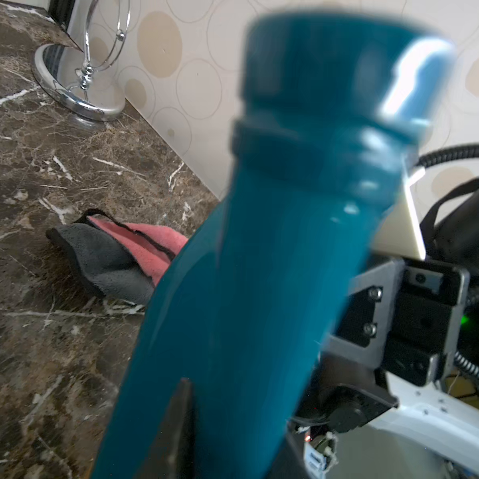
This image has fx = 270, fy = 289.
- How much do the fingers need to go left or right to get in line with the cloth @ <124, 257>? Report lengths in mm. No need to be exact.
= left by 110
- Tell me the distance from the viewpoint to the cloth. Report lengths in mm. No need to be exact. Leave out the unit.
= 317
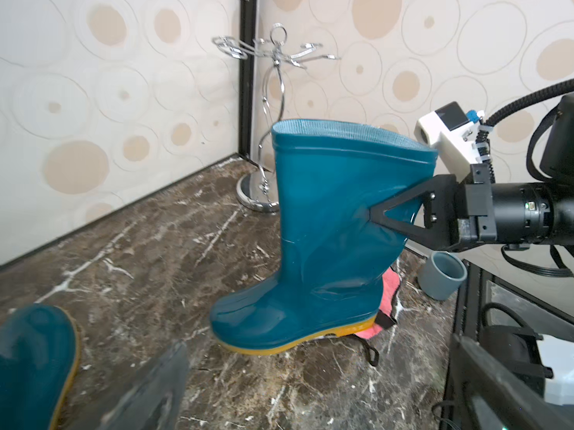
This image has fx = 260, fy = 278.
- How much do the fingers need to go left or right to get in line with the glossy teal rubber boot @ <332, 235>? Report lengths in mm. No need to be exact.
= right by 14
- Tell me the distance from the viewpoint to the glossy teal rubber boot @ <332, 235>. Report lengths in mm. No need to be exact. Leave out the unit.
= 261
